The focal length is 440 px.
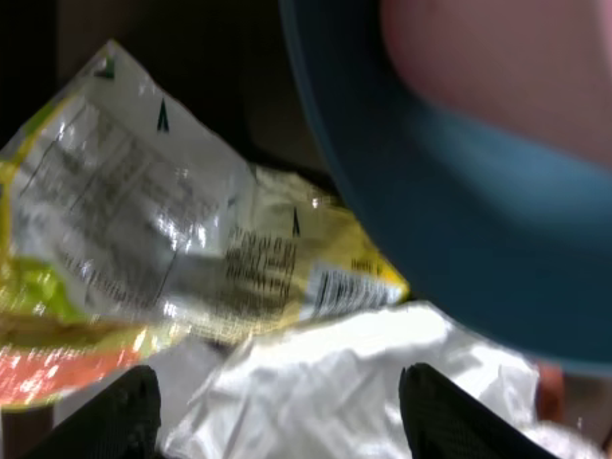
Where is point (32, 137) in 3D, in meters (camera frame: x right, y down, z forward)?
(-0.055, -0.018, 0.084)

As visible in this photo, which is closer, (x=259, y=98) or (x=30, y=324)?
(x=30, y=324)

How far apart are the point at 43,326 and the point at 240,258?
0.165 feet

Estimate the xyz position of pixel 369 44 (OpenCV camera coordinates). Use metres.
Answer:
(0.016, -0.047, 0.111)

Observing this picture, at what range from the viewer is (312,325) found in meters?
0.12

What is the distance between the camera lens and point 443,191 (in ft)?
0.43

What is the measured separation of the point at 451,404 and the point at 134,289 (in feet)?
0.23

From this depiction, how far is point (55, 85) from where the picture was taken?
0.11 m

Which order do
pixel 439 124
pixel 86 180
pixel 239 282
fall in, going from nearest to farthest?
pixel 86 180
pixel 239 282
pixel 439 124

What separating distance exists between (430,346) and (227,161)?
8.9cm

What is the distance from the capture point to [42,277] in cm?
9.5

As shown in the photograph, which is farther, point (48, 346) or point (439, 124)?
point (439, 124)

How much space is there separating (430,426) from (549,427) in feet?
0.30

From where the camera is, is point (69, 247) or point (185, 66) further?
point (185, 66)

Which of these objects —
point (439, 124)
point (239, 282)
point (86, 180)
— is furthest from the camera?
point (439, 124)

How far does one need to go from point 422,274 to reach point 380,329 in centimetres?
3.9

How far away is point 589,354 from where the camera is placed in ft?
0.37

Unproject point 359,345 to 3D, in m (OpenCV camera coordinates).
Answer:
(0.016, 0.035, 0.134)

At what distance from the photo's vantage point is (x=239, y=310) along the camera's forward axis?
4.25 inches

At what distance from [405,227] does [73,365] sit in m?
0.09

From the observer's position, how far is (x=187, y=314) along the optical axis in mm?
102

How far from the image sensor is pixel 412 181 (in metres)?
0.12

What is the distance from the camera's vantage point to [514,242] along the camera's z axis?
136mm
